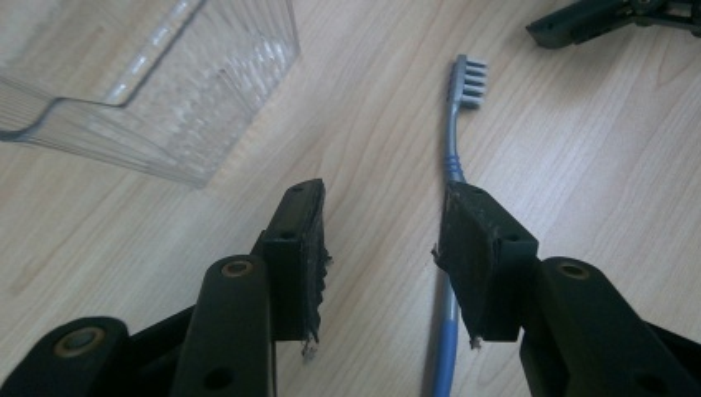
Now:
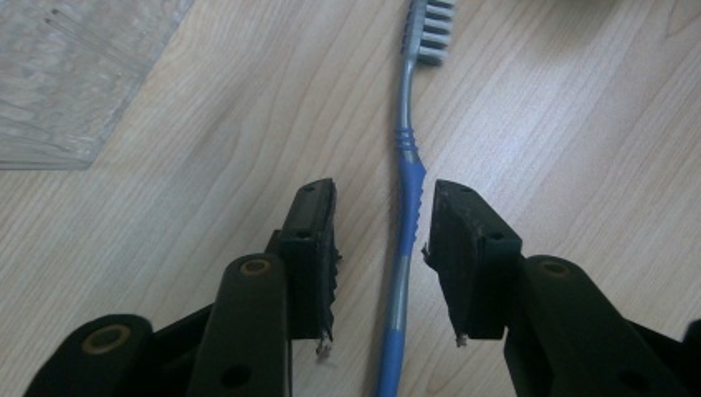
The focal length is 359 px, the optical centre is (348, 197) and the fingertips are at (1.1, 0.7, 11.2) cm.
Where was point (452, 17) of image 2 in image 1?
[485, 73]
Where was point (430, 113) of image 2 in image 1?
[471, 145]
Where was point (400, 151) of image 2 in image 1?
[449, 173]
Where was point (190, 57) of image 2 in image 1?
[286, 104]
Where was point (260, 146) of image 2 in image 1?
[337, 171]
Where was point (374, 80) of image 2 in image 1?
[426, 121]
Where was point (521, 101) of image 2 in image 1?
[544, 136]
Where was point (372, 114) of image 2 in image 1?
[425, 147]
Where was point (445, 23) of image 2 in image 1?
[480, 78]
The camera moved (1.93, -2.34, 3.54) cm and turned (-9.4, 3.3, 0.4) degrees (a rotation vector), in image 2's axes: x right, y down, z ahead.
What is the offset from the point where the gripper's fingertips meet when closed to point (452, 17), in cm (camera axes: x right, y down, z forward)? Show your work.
Match in image 1: (485, 73)
Lens distortion: small
Without the rotation = (485, 73) rotated by (9.4, -3.3, -0.4) degrees = (470, 5)
Disparity in x = 470 - 452 = 18 px
Pixels from centre = 470 - 348 = 122 px
Depth = (focal length · move right - pixels from centre · move ahead) / disparity = (359 · 1.93 - 122 · 3.54) / 18 = (692.87 - 431.88) / 18 = 260.99 / 18 = 14.5 cm
Right of the camera = (x - centre x) · depth / focal length = (452 - 348) · 14.5 / 359 = 4.2 cm
Down from the camera = (y - centre y) · depth / focal length = (17 - 197) · 14.5 / 359 = -7.3 cm
From the fingertips = (right, down, depth) - fingertips = (4.2, -7.3, 14.5) - (1.1, 0.7, 11.2) = (3.1, -8.0, 3.3) cm
Between the fingers? no
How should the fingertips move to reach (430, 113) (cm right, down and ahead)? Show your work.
Match in image 1: (471, 145)
Lens distortion: small
Without the rotation = (471, 145) rotated by (9.4, -3.3, -0.4) degrees = (452, 84)
Disparity in y = 84 - 113 = -29 px
Pixels from centre = 84 - 197 = -113 px
Depth = (focal length · move down - pixels from centre · move ahead) / disparity = (359 · (-2.34) - (-113) · 3.54) / (-29) = (-840.06 - (-400.02)) / (-29) = -440.04 / (-29) = 15.2 cm
Right of the camera = (x - centre x) · depth / focal length = (430 - 348) · 15.2 / 359 = 3.5 cm
Down from the camera = (y - centre y) · depth / focal length = (113 - 197) · 15.2 / 359 = -3.6 cm
From the fingertips = (right, down, depth) - fingertips = (3.5, -3.6, 15.2) - (1.1, 0.7, 11.2) = (2.4, -4.3, 4.0) cm
Between the fingers? no
